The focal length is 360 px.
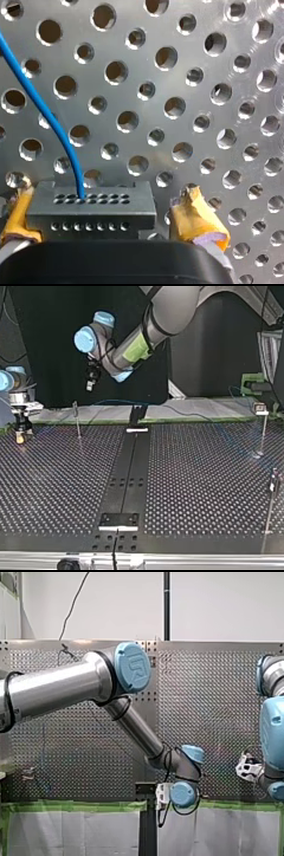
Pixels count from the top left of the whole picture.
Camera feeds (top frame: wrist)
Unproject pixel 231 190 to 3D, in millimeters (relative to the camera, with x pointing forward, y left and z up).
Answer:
(168, -41, -23)

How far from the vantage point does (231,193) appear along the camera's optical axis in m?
0.169

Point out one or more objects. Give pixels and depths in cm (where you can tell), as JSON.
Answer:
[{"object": "thin blue cable", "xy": [27, 89]}, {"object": "rigid connector", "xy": [91, 207], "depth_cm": 11.3}]

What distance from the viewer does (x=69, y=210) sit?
0.367 ft

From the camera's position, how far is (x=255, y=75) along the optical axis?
0.153 m

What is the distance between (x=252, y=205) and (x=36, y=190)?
0.102 m

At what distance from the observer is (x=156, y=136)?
152 mm

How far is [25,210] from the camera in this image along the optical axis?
0.117 m

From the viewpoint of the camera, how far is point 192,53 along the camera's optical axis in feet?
0.469

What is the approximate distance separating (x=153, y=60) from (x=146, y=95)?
14mm

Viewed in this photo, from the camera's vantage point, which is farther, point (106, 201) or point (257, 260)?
point (257, 260)

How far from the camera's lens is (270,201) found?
181 millimetres

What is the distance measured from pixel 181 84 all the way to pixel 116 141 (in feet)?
0.113

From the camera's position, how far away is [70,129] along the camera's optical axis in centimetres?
13.9

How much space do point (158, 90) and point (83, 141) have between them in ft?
0.118

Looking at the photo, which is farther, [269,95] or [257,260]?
[257,260]

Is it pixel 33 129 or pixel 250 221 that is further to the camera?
pixel 250 221

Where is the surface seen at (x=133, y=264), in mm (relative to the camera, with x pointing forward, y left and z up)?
(78, 2, -27)
